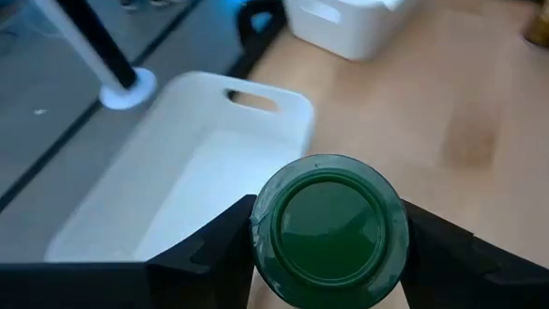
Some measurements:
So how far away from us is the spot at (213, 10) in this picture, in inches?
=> Roughly 76.0 in.
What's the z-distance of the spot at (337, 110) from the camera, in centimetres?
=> It's roughly 34.1 cm from the lens.
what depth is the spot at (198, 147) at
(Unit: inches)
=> Estimated at 13.2 in.
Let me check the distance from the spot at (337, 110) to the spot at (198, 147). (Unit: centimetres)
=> It's about 15.9 cm.
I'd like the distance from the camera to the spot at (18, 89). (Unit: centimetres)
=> Depth: 175.7 cm.
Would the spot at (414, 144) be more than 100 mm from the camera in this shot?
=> Yes
